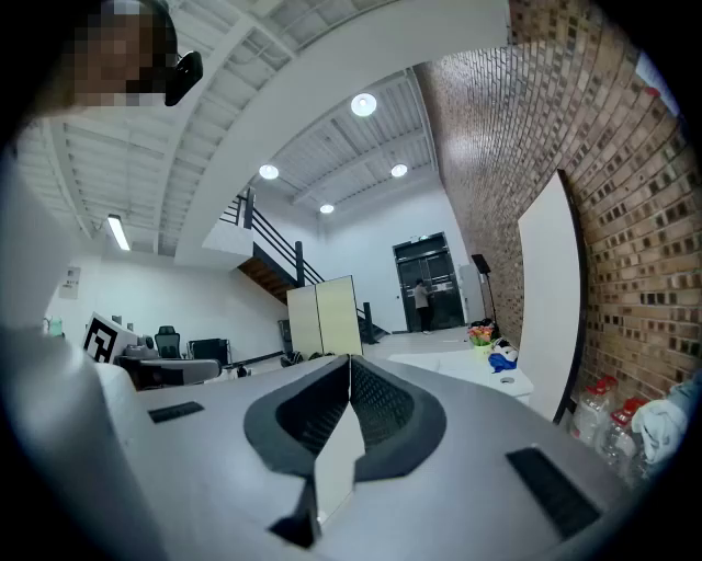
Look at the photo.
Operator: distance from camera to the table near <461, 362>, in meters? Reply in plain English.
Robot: I'd say 0.81 metres.
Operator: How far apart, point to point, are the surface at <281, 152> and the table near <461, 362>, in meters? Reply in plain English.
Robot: They're about 5.88 metres apart.
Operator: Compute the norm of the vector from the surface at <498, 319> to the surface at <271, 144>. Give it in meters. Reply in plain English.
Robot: approx 4.46 metres
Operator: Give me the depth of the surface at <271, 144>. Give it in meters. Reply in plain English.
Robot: It's roughly 1.06 metres from the lens.
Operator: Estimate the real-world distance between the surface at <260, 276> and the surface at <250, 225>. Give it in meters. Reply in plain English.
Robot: Roughly 1.54 metres in a straight line.
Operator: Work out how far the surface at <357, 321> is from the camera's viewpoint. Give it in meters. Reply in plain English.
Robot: It's roughly 3.00 metres from the lens.
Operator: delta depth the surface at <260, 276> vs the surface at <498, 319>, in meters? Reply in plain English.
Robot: by 1.64 metres
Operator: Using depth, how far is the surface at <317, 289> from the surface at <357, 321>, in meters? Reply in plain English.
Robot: Roughly 1.11 metres.
